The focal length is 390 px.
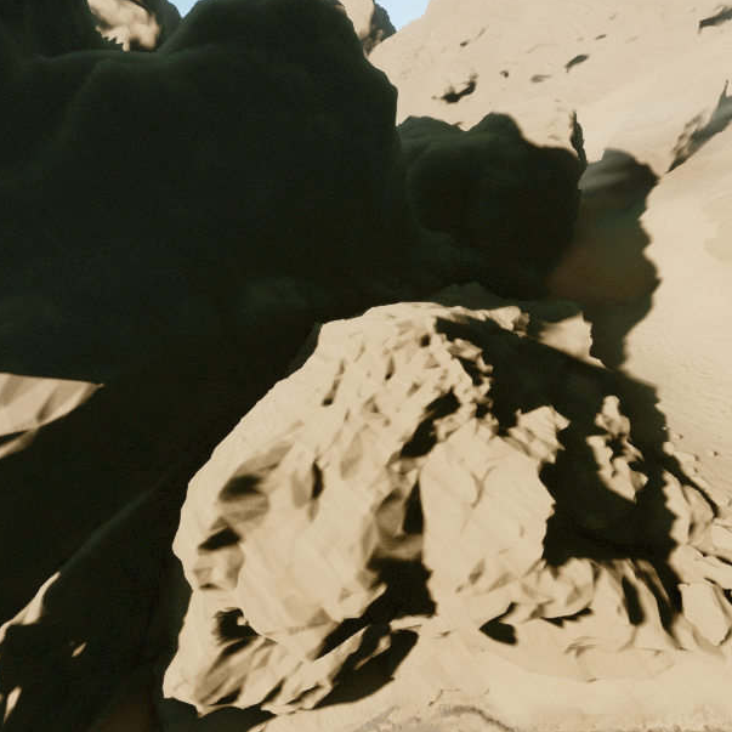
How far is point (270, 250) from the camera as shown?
23.6 metres

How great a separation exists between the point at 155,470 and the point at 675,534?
68.2 feet

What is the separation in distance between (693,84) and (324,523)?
5085cm

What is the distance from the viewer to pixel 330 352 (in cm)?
1553

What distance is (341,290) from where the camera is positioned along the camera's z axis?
23.2 m

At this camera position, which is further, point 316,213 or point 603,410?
point 316,213

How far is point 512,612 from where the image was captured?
420 inches

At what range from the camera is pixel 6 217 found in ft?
61.4

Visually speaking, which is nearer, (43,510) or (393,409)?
(393,409)

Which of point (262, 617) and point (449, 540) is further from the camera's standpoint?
point (449, 540)

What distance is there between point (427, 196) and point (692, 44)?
4595 centimetres

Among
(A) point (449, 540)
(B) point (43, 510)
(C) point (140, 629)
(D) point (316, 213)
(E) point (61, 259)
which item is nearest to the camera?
(A) point (449, 540)

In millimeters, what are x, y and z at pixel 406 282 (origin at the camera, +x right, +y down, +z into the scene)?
(2776, -5809, 27199)

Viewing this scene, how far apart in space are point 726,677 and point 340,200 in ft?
83.3

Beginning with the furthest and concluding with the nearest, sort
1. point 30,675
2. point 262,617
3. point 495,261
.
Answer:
point 495,261 > point 30,675 > point 262,617

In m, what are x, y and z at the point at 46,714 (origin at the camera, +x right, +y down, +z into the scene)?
(-10.85, 11.84, 12.86)

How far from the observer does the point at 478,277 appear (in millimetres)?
31735

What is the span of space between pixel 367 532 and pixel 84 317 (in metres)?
15.8

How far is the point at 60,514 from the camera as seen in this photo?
1477cm

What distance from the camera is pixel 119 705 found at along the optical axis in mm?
17928

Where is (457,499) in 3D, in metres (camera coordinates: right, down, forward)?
(2.77, 4.08, 11.79)

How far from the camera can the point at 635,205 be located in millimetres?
35736

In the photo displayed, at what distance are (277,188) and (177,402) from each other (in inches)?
528
